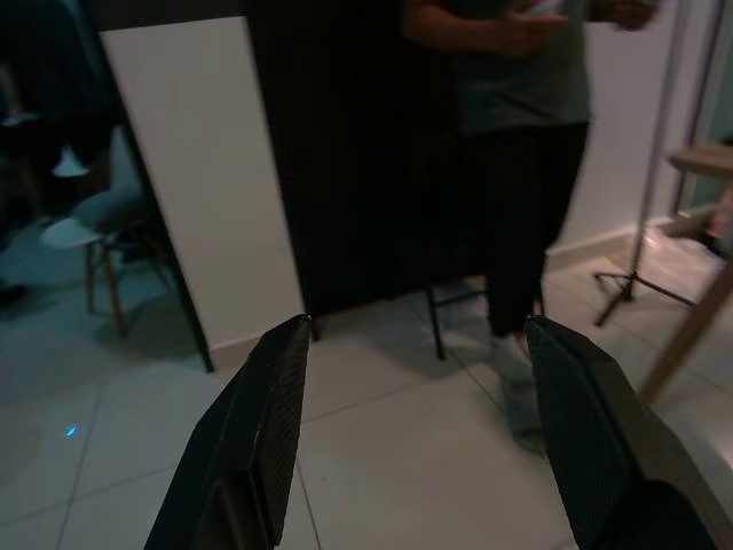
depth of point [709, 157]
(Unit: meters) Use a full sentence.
Looking through the camera, point [709, 157] is about 0.848 meters away.
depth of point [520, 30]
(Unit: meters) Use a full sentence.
Looking through the camera, point [520, 30] is about 0.869 meters away.
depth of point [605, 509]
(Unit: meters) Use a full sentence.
Looking through the camera, point [605, 509] is about 0.076 meters away.
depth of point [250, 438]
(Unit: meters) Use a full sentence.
Looking through the camera, point [250, 438] is about 0.071 meters away.
